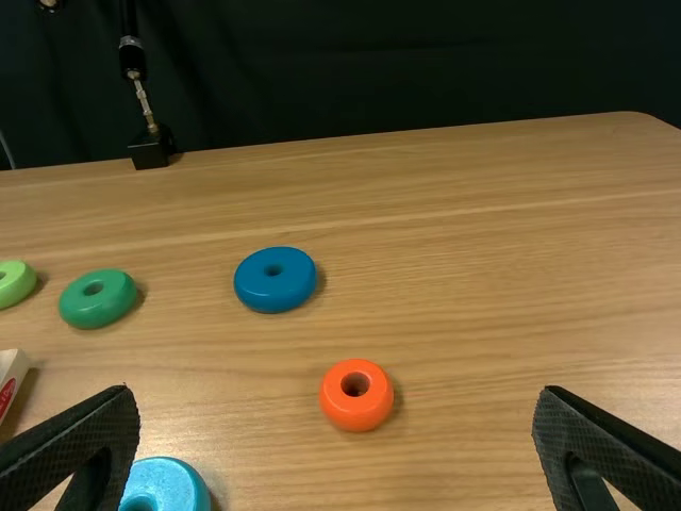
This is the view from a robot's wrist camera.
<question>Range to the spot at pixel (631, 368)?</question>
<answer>About 26 centimeters from the camera.</answer>
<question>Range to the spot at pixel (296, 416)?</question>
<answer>About 25 centimeters from the camera.</answer>
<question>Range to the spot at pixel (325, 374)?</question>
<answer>About 27 centimeters from the camera.</answer>
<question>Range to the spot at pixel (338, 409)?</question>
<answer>About 23 centimeters from the camera.</answer>
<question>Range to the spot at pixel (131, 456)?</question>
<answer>About 9 centimeters from the camera.</answer>
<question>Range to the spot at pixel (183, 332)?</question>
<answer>About 31 centimeters from the camera.</answer>
